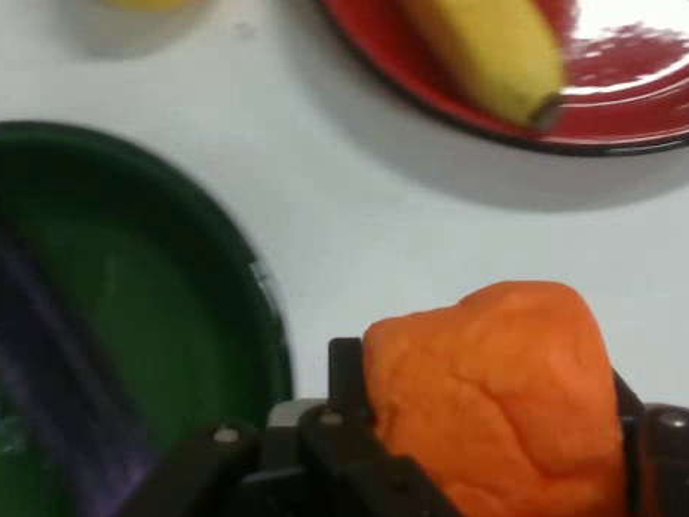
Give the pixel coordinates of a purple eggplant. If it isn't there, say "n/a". (x=24, y=348)
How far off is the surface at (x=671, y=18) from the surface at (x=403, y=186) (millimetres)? 131 millimeters
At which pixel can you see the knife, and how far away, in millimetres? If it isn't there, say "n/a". n/a
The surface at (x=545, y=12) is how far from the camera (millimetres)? 379 millimeters
